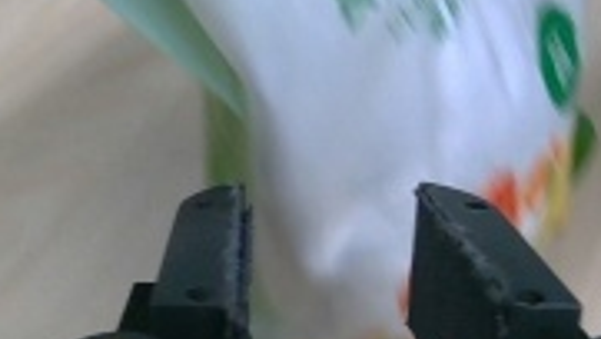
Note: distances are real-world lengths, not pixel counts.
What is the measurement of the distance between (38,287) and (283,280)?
0.289 feet

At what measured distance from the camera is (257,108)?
0.125 m

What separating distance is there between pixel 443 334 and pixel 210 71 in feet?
0.198

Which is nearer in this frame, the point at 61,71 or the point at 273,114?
the point at 273,114

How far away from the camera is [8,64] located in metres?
0.252

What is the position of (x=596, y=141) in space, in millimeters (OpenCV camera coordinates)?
(102, -10, 254)

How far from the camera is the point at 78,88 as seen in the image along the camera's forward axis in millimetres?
247

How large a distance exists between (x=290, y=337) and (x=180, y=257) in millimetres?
69

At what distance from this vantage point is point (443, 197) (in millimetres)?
104

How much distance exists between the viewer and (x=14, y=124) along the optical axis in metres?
0.233

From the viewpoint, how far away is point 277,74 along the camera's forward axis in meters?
0.126

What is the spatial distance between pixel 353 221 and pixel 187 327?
2.75 inches

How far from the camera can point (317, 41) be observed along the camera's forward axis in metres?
0.129

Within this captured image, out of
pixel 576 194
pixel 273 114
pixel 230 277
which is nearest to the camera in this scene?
pixel 230 277

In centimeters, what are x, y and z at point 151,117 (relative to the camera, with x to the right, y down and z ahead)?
(-5.0, -1.7, 24.1)

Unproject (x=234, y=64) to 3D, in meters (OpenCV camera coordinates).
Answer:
(-0.011, -0.018, 0.123)

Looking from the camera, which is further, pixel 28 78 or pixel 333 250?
pixel 28 78

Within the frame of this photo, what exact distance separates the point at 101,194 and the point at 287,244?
0.101 metres

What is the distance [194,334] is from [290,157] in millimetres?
60

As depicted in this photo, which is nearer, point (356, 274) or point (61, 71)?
point (356, 274)

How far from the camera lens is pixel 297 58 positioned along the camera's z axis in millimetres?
127

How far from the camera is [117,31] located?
269 millimetres

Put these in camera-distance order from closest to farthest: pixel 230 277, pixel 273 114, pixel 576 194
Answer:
pixel 230 277
pixel 273 114
pixel 576 194
